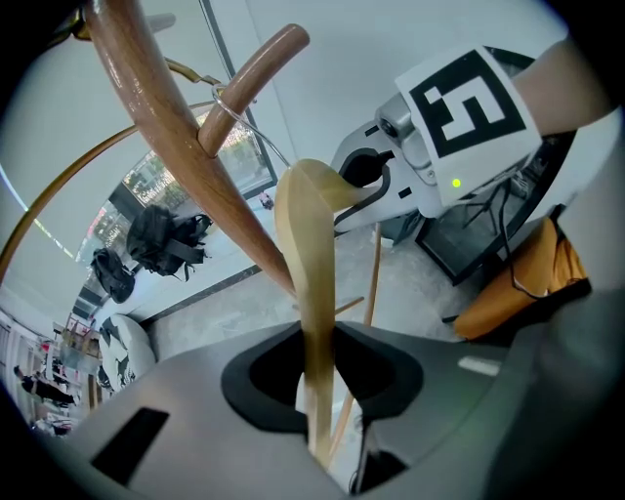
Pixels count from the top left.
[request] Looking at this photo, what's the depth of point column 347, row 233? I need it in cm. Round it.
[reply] 106
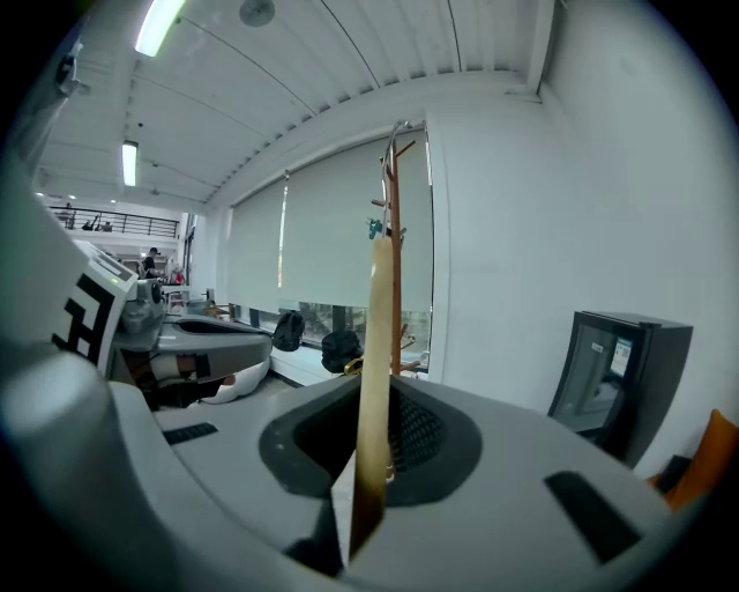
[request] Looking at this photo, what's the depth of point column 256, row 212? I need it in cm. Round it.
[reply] 216
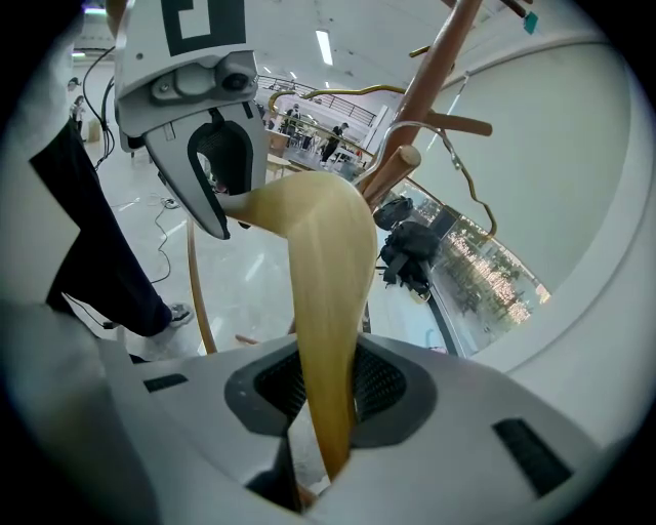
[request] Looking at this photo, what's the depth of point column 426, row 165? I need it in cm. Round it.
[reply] 127
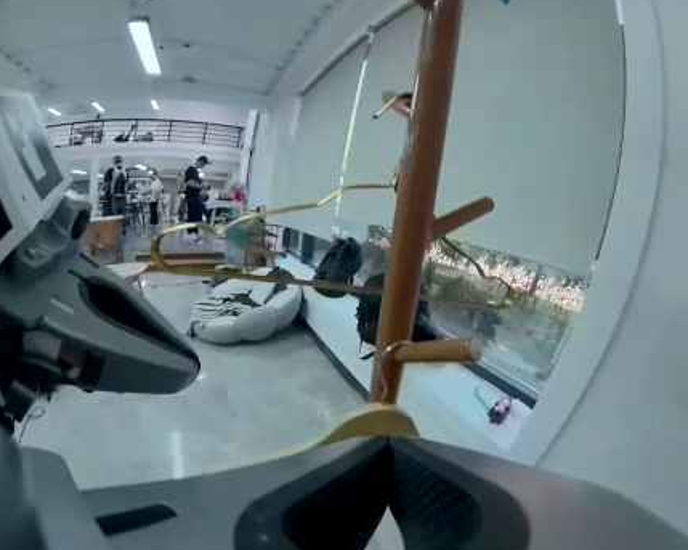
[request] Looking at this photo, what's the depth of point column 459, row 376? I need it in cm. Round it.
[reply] 89
